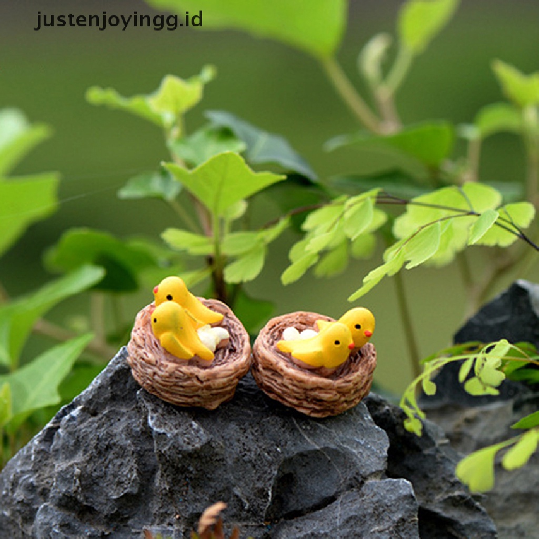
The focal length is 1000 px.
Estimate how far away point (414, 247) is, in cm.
18.0
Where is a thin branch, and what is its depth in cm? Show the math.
Location: (351, 95)
Edge pixels: (324, 59), (379, 134)
Size in the image = √((379 - 324)² + (134 - 59)²) = 93 px
Physical size ≈ 2.7 cm
Distance = focal length · physical size / size in the image = 1000 · 2.7 / 93 = 29.0 cm
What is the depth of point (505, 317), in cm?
21.2
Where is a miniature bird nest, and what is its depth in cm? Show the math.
Location: (194, 369)
Edge pixels: (127, 361), (250, 365)
Size in the image = √((250 - 127)² + (365 - 361)²) = 123 px
Physical size ≈ 2.1 cm
Distance = focal length · physical size / size in the image = 1000 · 2.1 / 123 = 17.1 cm
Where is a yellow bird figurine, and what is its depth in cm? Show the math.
Location: (321, 347)
Edge pixels: (281, 351), (353, 341)
Size in the image = √((353 - 281)² + (351 - 341)²) = 73 px
Physical size ≈ 1.3 cm
Distance = focal length · physical size / size in the image = 1000 · 1.3 / 73 = 17.8 cm
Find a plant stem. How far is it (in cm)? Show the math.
Location: (407, 326)
Edge pixels: (398, 271), (417, 376)
Size in the image = √((417 - 398)² + (376 - 271)²) = 107 px
Physical size ≈ 2.7 cm
Distance = focal length · physical size / size in the image = 1000 · 2.7 / 107 = 25.2 cm
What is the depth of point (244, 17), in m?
0.28
